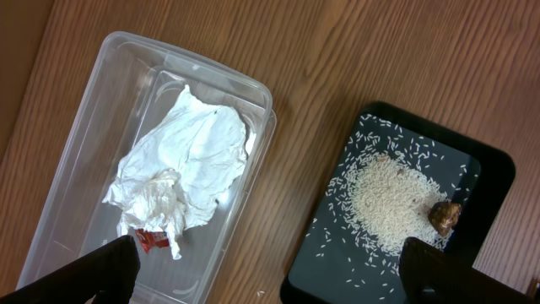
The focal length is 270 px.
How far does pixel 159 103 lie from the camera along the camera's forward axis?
1.233ft

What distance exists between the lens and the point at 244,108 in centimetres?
36.2

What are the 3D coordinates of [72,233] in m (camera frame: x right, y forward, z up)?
(-0.258, 0.360, -0.110)

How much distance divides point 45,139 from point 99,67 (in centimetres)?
20.9

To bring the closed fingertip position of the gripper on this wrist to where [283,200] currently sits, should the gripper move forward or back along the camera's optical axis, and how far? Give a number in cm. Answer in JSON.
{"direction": "forward", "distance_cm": 27.4}

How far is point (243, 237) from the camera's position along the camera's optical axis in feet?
1.230

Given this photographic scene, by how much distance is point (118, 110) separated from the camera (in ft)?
1.165

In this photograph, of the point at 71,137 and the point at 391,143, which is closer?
the point at 71,137

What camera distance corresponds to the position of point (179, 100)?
1.191 feet

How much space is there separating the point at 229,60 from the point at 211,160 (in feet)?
0.455

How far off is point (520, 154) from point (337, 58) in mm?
258

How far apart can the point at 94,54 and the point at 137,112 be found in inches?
4.46

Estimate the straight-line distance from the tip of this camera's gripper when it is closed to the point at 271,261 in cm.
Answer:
30.0

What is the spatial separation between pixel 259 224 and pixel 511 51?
1.276ft

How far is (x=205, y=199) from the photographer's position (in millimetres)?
363

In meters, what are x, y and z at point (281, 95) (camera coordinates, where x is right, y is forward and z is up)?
(0.019, 0.367, 0.074)

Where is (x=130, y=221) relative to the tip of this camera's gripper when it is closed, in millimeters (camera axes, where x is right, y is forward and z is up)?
(-155, 212, -45)

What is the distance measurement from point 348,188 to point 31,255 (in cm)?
37.1

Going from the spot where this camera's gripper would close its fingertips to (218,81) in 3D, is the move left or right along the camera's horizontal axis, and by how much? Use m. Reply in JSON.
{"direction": "left", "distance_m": 0.060}

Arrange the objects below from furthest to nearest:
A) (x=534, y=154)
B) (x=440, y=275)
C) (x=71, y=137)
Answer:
(x=534, y=154)
(x=71, y=137)
(x=440, y=275)

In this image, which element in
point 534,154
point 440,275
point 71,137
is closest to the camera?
point 440,275

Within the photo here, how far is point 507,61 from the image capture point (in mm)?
340

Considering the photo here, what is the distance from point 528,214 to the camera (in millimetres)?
341

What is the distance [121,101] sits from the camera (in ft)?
1.156

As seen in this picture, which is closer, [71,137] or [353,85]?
[71,137]

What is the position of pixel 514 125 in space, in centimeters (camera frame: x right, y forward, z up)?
(31.0, 34.1, 3.2)
